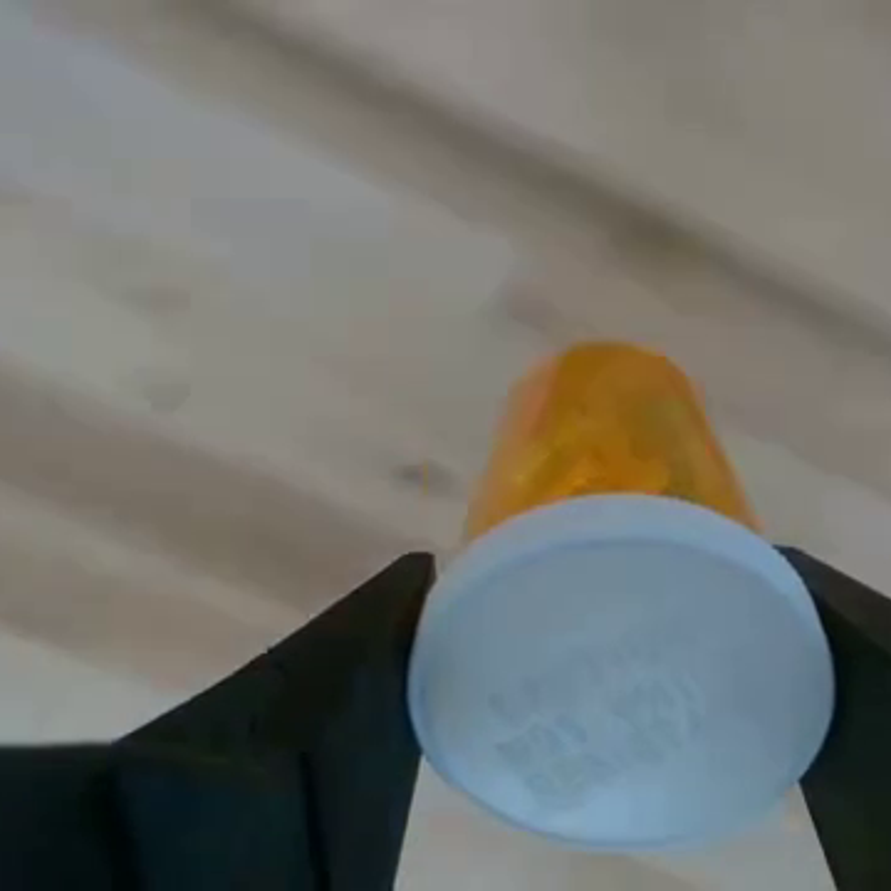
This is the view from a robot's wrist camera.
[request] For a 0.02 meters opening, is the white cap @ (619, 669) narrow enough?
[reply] no
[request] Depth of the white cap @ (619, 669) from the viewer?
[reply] 8.2 centimeters
